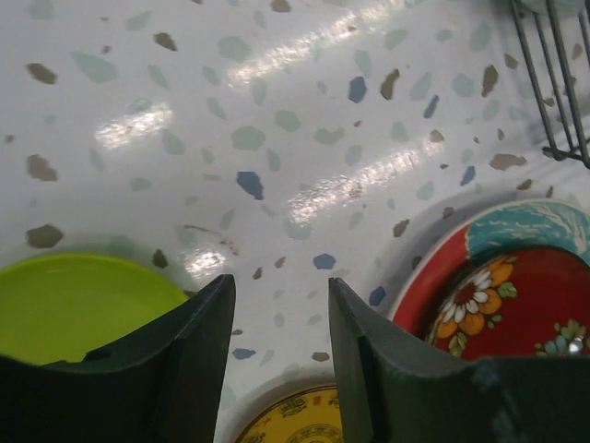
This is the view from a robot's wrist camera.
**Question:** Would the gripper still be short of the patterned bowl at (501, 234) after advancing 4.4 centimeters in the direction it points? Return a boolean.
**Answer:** True

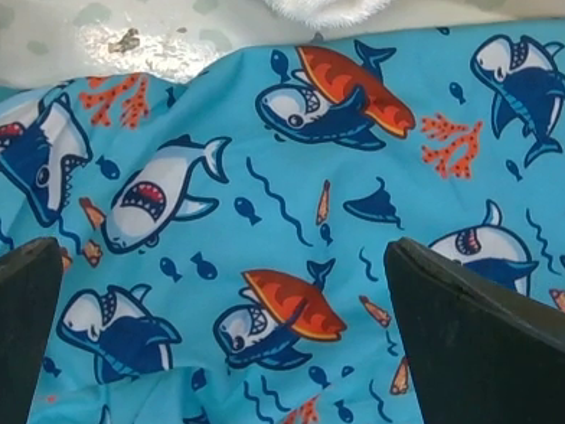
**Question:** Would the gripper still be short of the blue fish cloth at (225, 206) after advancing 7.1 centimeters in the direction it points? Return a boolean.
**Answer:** True

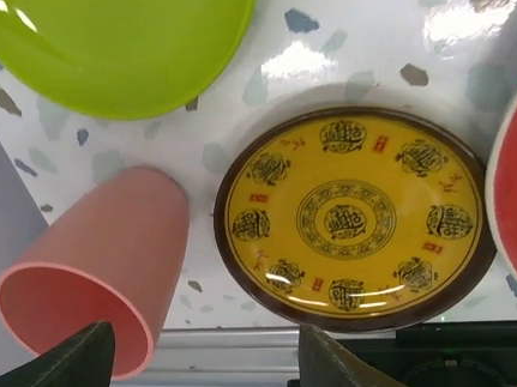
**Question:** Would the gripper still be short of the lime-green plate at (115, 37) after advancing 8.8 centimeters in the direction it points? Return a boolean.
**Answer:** True

